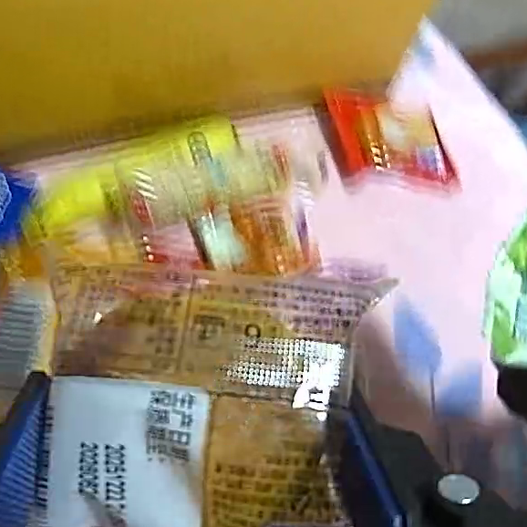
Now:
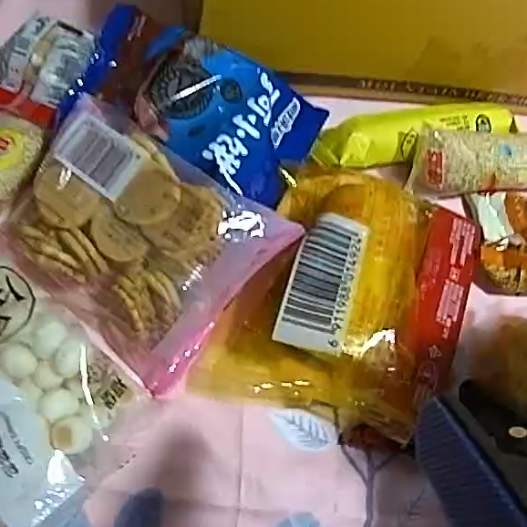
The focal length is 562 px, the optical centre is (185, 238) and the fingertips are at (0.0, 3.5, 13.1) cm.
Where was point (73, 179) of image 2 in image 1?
out of view
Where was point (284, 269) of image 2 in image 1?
out of view
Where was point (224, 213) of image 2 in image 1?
out of view
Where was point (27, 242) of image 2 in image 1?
out of view
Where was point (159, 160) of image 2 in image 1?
out of view
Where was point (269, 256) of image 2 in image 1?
out of view
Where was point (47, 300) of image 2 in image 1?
out of view
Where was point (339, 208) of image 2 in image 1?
[28, 278]
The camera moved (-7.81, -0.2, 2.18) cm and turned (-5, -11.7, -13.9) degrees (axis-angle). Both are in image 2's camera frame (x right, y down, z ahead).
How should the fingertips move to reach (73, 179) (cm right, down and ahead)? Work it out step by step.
Match in image 1: out of view, so can't triangulate
Depth by eye ~ 20.9 cm
Right of the camera = (x - centre x) * depth / focal length = (73 - 185) * 20.9 / 562 = -4.2 cm
Down from the camera = (y - centre y) * depth / focal length = (179 - 238) * 20.9 / 562 = -2.2 cm
From the fingertips = (right, down, depth) - fingertips = (-4.2, -2.2, 20.9) - (0.0, 3.5, 13.1) = (-4.2, -5.7, 7.8) cm
Between the fingers? no
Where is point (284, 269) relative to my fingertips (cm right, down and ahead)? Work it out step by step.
Match in image 1: out of view, so can't triangulate
Depth by eye ~ 21.0 cm
Right of the camera = (x - centre x) * depth / focal length = (284 - 185) * 21.0 / 562 = 3.7 cm
Down from the camera = (y - centre y) * depth / focal length = (269 - 238) * 21.0 / 562 = 1.2 cm
From the fingertips = (right, down, depth) - fingertips = (3.7, 1.2, 21.0) - (0.0, 3.5, 13.1) = (3.7, -2.3, 7.9) cm
Between the fingers? no
